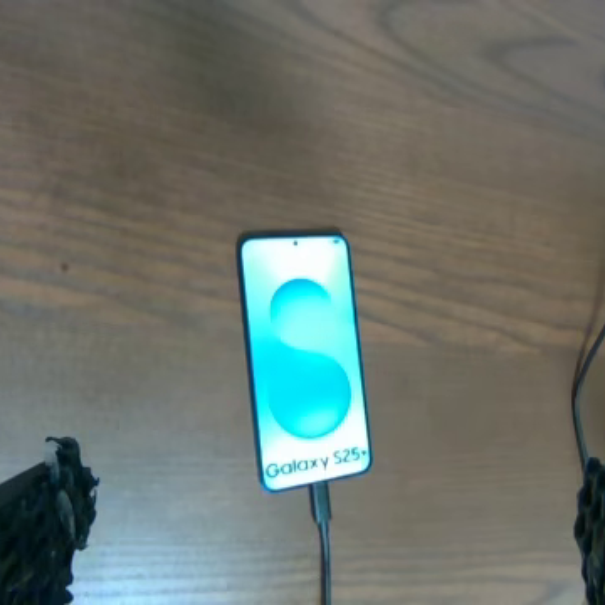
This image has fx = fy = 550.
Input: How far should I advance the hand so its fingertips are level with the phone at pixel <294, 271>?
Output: 0.250 meters
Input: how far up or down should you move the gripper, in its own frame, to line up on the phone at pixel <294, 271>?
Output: down by 0.063 meters
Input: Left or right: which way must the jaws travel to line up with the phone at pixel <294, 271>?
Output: left
